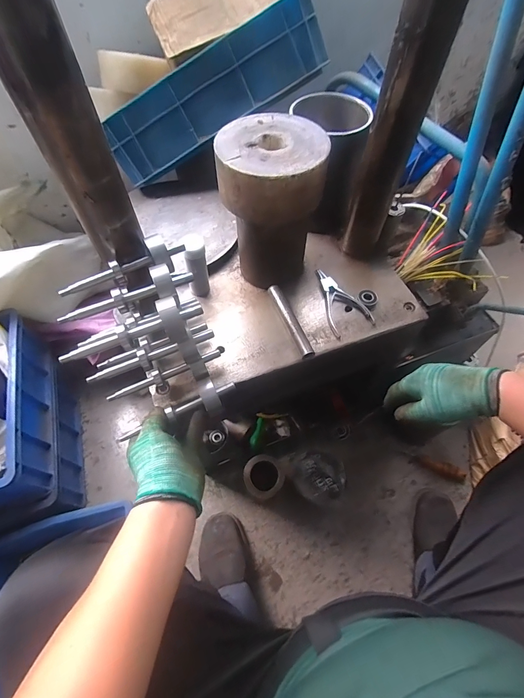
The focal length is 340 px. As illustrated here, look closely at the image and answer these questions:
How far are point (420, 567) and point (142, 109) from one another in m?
1.046

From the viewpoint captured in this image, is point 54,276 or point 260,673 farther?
point 54,276

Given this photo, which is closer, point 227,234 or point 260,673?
point 260,673

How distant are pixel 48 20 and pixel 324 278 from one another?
44.5cm

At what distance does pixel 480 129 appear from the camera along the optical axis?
521mm

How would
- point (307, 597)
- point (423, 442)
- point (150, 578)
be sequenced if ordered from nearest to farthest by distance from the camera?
point (150, 578) < point (307, 597) < point (423, 442)

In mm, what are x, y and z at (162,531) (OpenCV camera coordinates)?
(-97, 179, 330)

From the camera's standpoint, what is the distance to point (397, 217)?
58.6cm

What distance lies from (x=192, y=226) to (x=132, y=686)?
0.633 metres

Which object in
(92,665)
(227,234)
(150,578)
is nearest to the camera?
(92,665)

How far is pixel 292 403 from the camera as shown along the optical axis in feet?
2.946

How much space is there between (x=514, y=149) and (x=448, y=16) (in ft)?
0.721

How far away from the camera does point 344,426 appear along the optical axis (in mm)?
883

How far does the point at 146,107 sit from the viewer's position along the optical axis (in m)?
0.599

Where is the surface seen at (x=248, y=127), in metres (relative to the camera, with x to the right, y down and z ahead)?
(-0.018, -0.295, 0.448)

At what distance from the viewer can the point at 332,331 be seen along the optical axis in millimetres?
544

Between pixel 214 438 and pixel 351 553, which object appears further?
pixel 214 438

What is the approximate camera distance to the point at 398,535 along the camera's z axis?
785mm

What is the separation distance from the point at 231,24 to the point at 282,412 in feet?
2.623

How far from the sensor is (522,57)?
43.9 cm

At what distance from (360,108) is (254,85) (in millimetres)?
202

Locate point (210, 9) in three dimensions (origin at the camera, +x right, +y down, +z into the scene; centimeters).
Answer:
(-8.8, -58.0, 57.6)

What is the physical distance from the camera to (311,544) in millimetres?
776
